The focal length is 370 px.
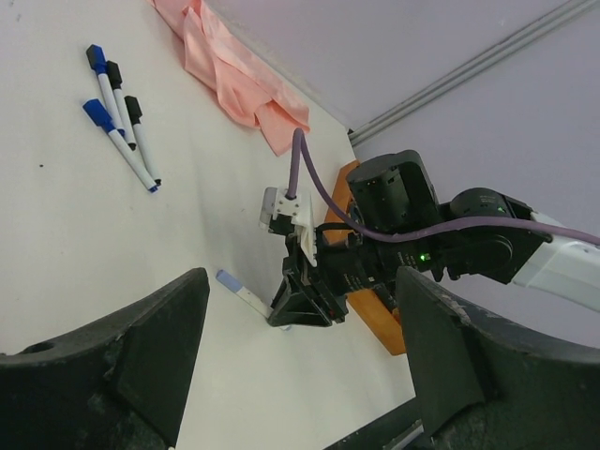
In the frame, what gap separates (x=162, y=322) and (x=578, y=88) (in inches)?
39.30

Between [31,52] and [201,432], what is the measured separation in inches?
14.66

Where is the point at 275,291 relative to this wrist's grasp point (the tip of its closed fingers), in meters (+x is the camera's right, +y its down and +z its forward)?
(-0.038, 0.068, 0.330)

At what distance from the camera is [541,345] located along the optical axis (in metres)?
0.069

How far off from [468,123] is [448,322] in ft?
3.116

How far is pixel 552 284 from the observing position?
12.64 inches

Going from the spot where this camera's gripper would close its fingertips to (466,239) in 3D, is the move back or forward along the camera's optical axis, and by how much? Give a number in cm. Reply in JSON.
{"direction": "forward", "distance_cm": 16.3}

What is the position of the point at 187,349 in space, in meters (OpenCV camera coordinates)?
(-0.039, 0.041, 0.119)

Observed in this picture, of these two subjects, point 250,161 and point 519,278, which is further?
point 250,161

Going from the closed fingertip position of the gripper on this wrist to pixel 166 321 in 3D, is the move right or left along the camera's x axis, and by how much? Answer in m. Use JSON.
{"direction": "left", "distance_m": 0.037}

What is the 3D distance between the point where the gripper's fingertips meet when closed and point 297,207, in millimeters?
176

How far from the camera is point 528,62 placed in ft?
2.821

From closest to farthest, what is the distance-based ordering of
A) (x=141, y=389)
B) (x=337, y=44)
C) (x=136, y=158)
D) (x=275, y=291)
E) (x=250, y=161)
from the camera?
(x=141, y=389), (x=136, y=158), (x=275, y=291), (x=250, y=161), (x=337, y=44)

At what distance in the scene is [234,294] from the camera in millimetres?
415

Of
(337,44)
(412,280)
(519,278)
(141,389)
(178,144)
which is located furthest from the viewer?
(337,44)

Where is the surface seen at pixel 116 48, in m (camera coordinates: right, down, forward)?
(-0.219, -0.204, 0.420)

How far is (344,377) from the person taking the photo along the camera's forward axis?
0.529m

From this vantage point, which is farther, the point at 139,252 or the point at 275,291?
the point at 275,291

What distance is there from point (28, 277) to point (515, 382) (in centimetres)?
30.1

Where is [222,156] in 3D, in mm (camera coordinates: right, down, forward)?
(-114, -94, 504)

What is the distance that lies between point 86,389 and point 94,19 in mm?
478

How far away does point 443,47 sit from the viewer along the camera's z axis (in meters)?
0.857

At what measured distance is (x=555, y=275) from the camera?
314 mm

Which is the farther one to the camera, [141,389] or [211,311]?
[211,311]

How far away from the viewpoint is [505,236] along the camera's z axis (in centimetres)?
30.4

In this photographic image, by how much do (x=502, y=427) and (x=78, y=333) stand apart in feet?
0.303

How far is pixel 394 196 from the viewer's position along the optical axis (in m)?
0.319
